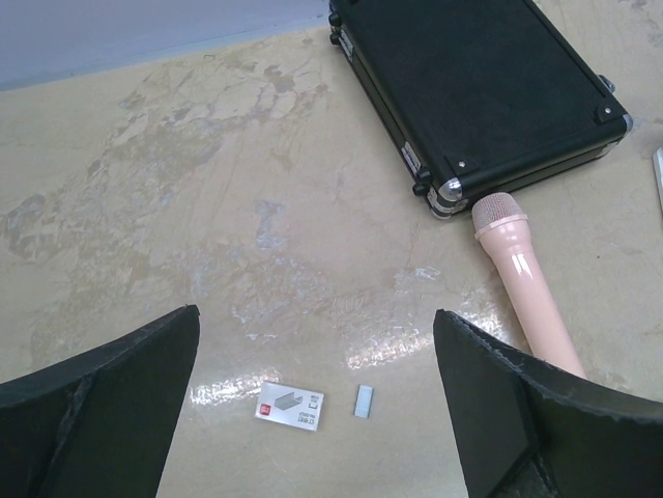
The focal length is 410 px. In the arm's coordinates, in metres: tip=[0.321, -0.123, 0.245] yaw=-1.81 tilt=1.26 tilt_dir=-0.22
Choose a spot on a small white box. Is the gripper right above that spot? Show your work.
Small white box: at (286, 405)
Going straight down, the gripper lands at: (339, 383)
Gap right in the picture ≈ -0.044 m
Gap up in the picture ≈ -0.019 m
Picture right, in the arm's axes = (cos(yaw), sin(yaw)) = (cos(-1.81), sin(-1.81)) = (-0.237, -0.972)
Picture up, in the arm's axes = (-sin(yaw), cos(yaw)) = (0.972, -0.237)
Move = gap right × picture right + gap up × picture up = -0.044 × (-0.237, -0.972) + (-0.019) × (0.972, -0.237) = (-0.008, 0.047) m
Goal = tip + move = (0.321, -0.123) + (-0.008, 0.047) = (0.313, -0.076) m
Length of the move = √((-0.008)² + 0.047²) = 0.048 m
Lined up (within 0.02 m)? 0.048 ≥ 0.02, so no
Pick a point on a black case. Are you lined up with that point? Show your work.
Black case: at (489, 104)
Going straight down, the gripper lands at: (339, 383)
Gap right in the picture ≈ 0.149 m
Gap up in the picture ≈ 0.250 m
Picture right, in the arm's axes = (cos(yaw), sin(yaw)) = (cos(-1.81), sin(-1.81)) = (-0.237, -0.972)
Picture up, in the arm's axes = (-sin(yaw), cos(yaw)) = (0.972, -0.237)
Move = gap right × picture right + gap up × picture up = 0.149 × (-0.237, -0.972) + 0.250 × (0.972, -0.237) = (0.208, -0.204) m
Goal = tip + move = (0.321, -0.123) + (0.208, -0.204) = (0.529, -0.327) m
Length of the move = √(0.208² + (-0.204)²) = 0.291 m
Lined up (within 0.02 m)? 0.291 ≥ 0.02, so no
